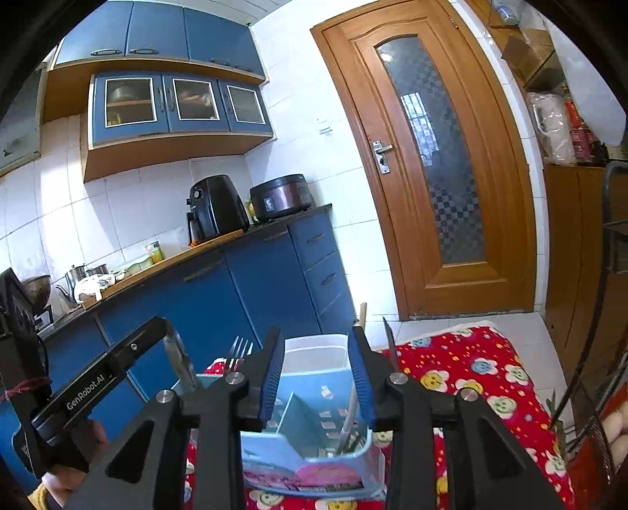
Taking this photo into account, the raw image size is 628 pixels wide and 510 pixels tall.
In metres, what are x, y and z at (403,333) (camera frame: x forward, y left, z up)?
(1.298, -0.514, -0.353)

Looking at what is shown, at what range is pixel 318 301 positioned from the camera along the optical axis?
3.990 ft

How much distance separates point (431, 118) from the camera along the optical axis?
2.953 feet

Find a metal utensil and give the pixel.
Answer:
(349, 416)

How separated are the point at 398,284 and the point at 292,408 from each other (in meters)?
1.264

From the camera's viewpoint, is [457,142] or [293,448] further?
[457,142]

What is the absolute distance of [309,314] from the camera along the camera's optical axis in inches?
44.97

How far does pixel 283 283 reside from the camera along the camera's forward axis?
1012mm

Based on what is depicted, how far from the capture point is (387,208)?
120.7cm

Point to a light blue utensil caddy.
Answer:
(306, 451)

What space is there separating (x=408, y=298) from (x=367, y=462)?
130.7 centimetres

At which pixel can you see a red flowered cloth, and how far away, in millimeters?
(471, 373), 250 millimeters

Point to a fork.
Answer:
[238, 353]

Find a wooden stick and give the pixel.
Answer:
(363,314)

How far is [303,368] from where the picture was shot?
1.132ft

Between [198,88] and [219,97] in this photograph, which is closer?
[198,88]

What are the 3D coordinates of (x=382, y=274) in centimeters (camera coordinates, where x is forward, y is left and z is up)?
(137.6, -39.9, -0.8)

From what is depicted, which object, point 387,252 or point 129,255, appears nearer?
point 129,255

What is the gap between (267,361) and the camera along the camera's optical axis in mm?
87

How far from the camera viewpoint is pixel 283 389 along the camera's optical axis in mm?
192

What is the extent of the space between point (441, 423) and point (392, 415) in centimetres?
1.9

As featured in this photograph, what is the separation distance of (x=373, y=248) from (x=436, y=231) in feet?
1.244
